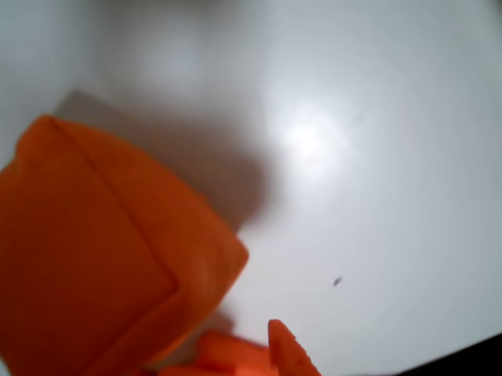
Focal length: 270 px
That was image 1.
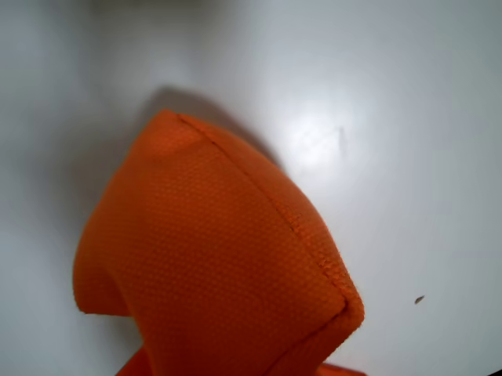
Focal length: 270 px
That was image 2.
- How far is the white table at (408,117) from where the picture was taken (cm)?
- about 9.0 centimetres
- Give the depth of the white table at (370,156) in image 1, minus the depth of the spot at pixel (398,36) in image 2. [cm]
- 2.5 centimetres
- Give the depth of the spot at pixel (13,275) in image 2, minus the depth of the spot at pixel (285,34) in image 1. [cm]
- 4.2 centimetres
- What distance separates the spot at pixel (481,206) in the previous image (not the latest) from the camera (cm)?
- about 11.2 centimetres
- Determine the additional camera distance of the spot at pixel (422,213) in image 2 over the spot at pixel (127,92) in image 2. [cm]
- about 2.4 centimetres
